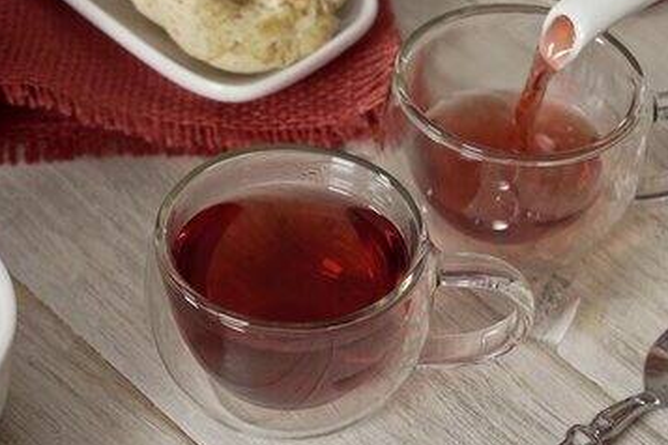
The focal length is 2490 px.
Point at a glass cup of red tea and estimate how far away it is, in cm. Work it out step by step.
Position in the image: (309, 288)
Edge pixels: (148, 277), (530, 311)
Span in pixels = sqrt((530 - 148)^2 + (311 - 277)^2) = 384 px
Real span ≈ 10.8 cm
Distance from the camera = focal length * real span / span in pixels = 2490 * 10.8 / 384 = 70.0 cm
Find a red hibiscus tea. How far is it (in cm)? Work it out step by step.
Position in the image: (290, 294)
Edge pixels: (173, 258), (405, 326)
Span in pixels = sqrt((405 - 173)^2 + (326 - 258)^2) = 242 px
Real span ≈ 6.8 cm
Distance from the camera = focal length * real span / span in pixels = 2490 * 6.8 / 242 = 70.0 cm
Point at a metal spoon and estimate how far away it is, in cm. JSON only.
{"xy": [665, 382], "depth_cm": 72.7}
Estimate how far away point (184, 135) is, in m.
0.795
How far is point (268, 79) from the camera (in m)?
0.795
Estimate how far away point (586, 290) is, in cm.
76.0
